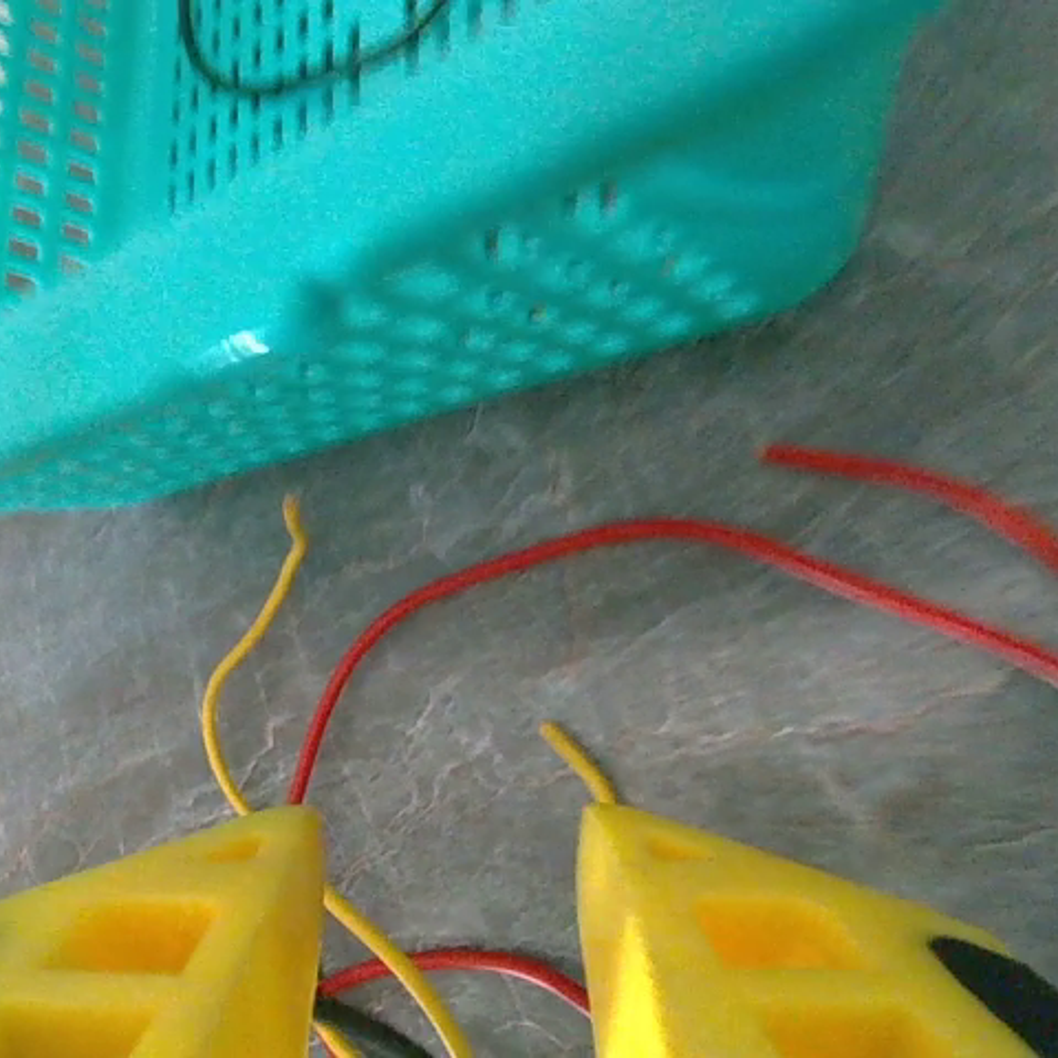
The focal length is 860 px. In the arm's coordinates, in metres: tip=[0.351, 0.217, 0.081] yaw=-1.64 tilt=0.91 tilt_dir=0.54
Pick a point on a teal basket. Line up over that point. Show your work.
Teal basket: pixel (148, 270)
Where the gripper would land: (677, 811)
Error right in the picture: about 0.002 m
Error up in the picture: about 0.048 m
Picture right, in the arm's axes = (cos(yaw), sin(yaw)) = (cos(-1.64), sin(-1.64)) = (-0.069, -0.998)
Picture up, in the arm's axes = (-sin(yaw), cos(yaw)) = (0.998, -0.069)
Move = error right * picture right + error up * picture up = 0.002 * (-0.069, -0.998) + 0.048 * (0.998, -0.069) = (0.048, -0.005) m
New position = tip + move = (0.351, 0.217) + (0.048, -0.005) = (0.399, 0.212) m
Distance to move = sqrt(0.048^2 + (-0.005)^2) = 0.048 m
Already lined up (within 0.02 m)? 0.048 >= 0.02, so no
